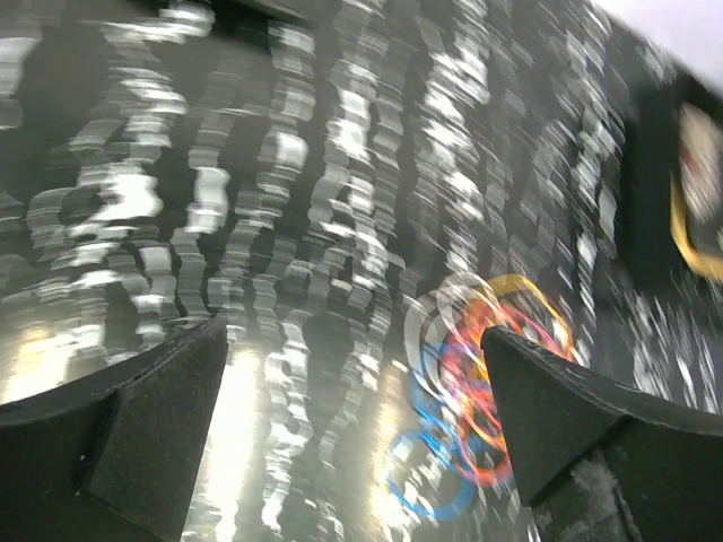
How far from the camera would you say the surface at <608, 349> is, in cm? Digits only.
52.0

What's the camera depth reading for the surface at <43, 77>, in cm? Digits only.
29.3

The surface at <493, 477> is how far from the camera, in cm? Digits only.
42.5

